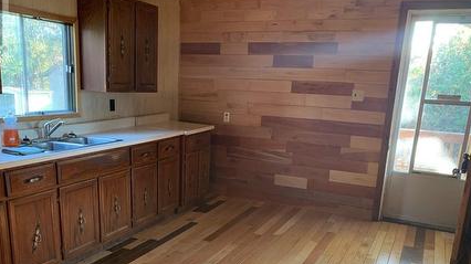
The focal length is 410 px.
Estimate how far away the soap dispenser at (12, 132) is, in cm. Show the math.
Edge pixels: (11, 113), (11, 146)
Real size ≈ 24.5 cm
Apparent size = 146 - 113 = 33 px
Distance from the camera = focal length · real size / apparent size = 410 · 24.5 / 33 = 304.4 cm
